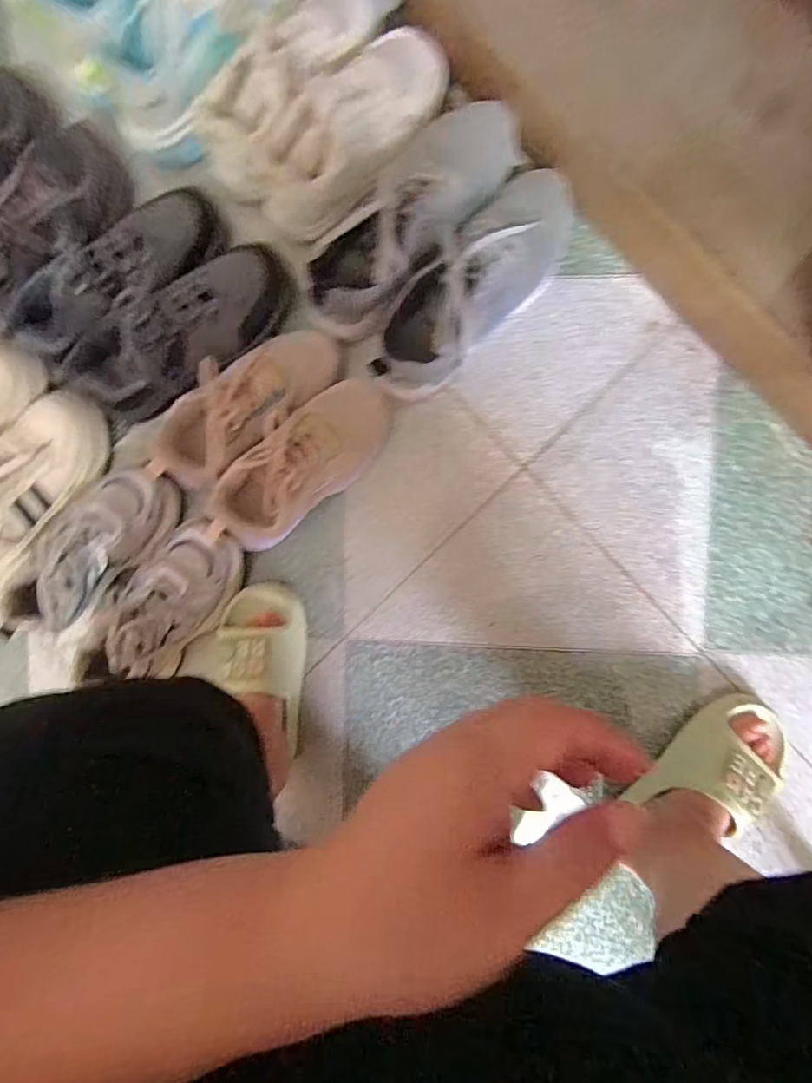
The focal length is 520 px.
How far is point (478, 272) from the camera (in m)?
0.519
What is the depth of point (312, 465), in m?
0.564
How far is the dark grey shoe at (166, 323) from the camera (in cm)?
58.8
